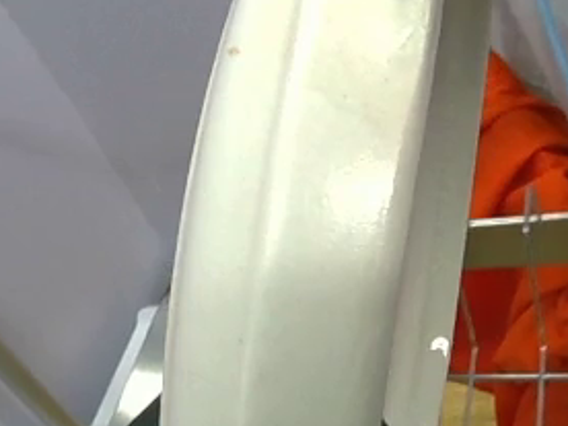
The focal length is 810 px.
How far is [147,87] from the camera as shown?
0.834 m

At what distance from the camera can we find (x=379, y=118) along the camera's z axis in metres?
0.082

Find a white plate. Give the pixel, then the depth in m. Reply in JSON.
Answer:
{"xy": [317, 243], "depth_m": 0.079}

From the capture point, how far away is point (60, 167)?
863 millimetres

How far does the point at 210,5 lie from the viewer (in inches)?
29.25

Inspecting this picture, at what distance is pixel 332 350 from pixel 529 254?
282 mm

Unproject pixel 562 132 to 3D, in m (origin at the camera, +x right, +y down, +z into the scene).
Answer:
(0.149, -0.042, 0.434)

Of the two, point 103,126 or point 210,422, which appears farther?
point 103,126

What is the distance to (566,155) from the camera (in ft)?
1.382

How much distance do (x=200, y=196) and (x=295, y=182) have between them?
0.012 meters

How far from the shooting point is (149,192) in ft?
3.116

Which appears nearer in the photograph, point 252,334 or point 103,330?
point 252,334

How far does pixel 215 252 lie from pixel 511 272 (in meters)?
0.366

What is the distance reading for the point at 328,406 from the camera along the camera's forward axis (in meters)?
0.077

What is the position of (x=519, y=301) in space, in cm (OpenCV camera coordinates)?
(12.3, 4.6, 41.6)

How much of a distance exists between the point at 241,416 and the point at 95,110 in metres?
0.836

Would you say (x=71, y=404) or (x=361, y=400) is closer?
(x=361, y=400)

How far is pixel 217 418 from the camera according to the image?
0.263 ft
